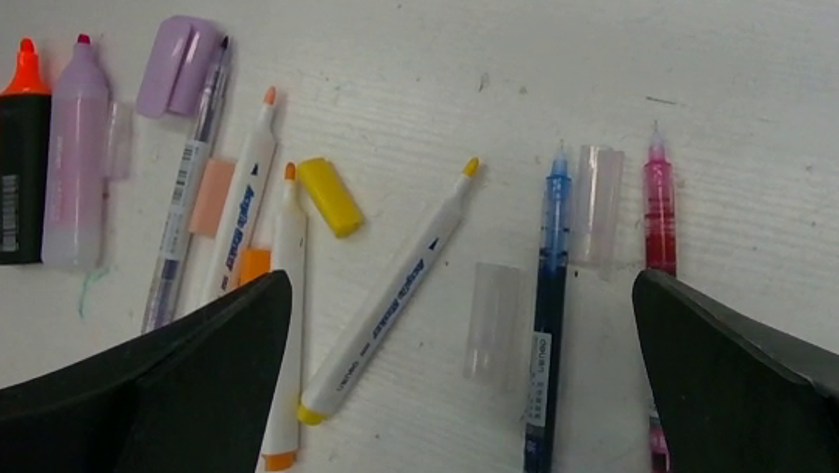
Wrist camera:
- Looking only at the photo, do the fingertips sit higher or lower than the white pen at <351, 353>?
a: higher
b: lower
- a
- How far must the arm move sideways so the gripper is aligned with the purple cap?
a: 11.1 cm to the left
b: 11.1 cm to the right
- a
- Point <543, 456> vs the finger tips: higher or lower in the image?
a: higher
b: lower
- b
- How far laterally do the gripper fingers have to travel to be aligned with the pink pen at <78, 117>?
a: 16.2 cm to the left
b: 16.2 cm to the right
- a
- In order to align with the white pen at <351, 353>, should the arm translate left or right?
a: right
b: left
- b
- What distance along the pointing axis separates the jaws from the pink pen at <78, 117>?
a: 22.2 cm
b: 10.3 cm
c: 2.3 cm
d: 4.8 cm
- b
